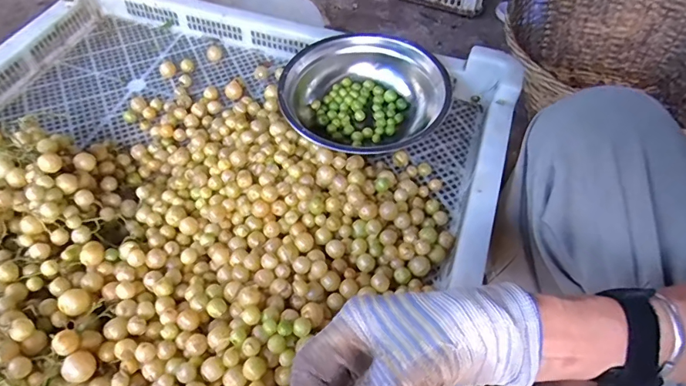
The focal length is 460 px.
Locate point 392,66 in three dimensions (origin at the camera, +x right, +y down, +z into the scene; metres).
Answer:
(0.059, -0.150, 0.541)

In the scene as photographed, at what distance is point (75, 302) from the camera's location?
35.2cm

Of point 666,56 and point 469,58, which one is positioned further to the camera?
point 666,56

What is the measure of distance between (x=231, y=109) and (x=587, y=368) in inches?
16.89

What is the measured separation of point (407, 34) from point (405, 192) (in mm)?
850

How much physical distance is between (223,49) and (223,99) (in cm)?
10.0

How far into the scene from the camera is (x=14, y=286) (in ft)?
1.187

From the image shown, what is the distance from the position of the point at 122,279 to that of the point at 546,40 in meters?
1.064

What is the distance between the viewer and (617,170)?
370mm

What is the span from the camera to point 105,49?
23.89 inches

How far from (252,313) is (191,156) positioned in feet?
0.658

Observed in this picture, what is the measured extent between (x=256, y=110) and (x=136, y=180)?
0.502 feet

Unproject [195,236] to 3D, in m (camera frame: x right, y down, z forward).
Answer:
(-0.138, 0.041, 0.426)

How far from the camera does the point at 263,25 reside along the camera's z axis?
1.921ft

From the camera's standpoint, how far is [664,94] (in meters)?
1.031

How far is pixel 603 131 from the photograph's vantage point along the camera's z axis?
386 millimetres

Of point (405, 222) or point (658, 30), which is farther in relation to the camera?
point (658, 30)

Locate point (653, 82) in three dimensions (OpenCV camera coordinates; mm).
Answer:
(720, -256, 1063)

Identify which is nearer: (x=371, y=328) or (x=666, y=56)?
(x=371, y=328)

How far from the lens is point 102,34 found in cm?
62.3

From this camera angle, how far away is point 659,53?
3.409 ft

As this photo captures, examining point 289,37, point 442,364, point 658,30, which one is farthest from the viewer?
point 658,30

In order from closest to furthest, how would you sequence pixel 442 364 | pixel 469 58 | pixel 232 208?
pixel 442 364 → pixel 232 208 → pixel 469 58
